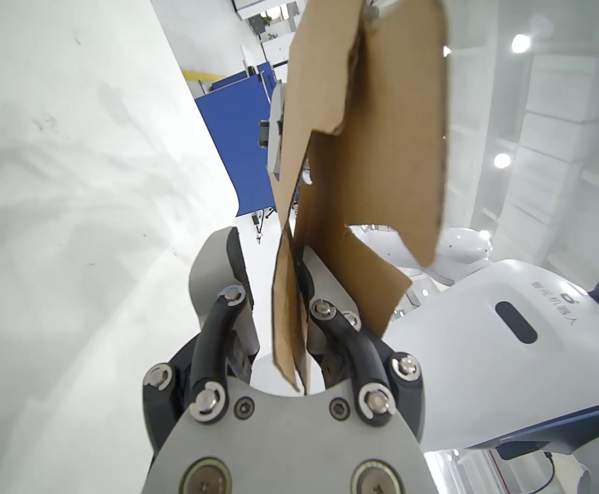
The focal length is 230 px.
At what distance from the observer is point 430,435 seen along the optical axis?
1.024 feet

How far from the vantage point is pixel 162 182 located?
1.099ft

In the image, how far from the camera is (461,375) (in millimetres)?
310

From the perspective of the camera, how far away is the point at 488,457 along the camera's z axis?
145.64 inches

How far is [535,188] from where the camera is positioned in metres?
3.327

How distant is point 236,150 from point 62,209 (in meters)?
1.015

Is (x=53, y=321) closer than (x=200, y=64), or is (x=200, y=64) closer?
(x=53, y=321)

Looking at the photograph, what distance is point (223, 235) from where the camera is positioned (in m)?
0.113

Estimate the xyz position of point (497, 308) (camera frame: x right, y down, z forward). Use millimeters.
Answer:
(316, 85, 328)

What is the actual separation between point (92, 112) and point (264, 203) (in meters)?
1.041

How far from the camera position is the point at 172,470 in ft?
0.152

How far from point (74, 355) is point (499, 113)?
18.121 ft

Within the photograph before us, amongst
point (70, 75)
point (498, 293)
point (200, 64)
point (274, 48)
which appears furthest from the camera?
point (274, 48)

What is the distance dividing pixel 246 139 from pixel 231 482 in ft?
3.902

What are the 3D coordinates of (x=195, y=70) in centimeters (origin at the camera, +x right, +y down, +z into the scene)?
(-100.3, -190.0, 222.4)

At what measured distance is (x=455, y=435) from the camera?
300 mm

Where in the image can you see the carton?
[378, 140]
